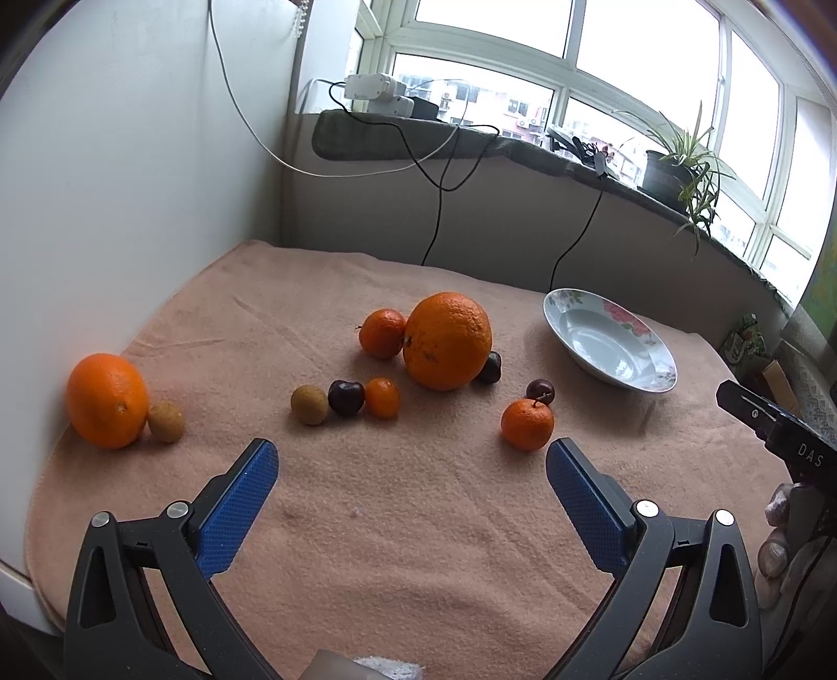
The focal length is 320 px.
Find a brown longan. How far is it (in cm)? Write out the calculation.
Location: (310, 404)
Opposite edges: (309, 384), (309, 426)
Size in the image = 426 − 384 = 42 px
Actual size ≈ 2.7 cm
Distance = focal length × actual size / size in the image = 320 × 2.7 / 42 = 20.6 cm
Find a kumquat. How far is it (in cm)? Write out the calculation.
Location: (382, 398)
Opposite edges: (382, 377), (382, 419)
Size in the image = 419 − 377 = 42 px
Actual size ≈ 2.8 cm
Distance = focal length × actual size / size in the image = 320 × 2.8 / 42 = 21.3 cm
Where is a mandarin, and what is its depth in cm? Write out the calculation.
Location: (382, 333)
Opposite edges: (376, 358), (386, 308)
Size in the image = √((386 − 376)² + (358 − 308)²) = 51 px
Actual size ≈ 4.0 cm
Distance = focal length × actual size / size in the image = 320 × 4.0 / 51 = 25.1 cm
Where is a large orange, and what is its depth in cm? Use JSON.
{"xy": [448, 341], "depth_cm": 21.1}
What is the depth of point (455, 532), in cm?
15.5
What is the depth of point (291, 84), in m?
0.361
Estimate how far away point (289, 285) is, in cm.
32.4
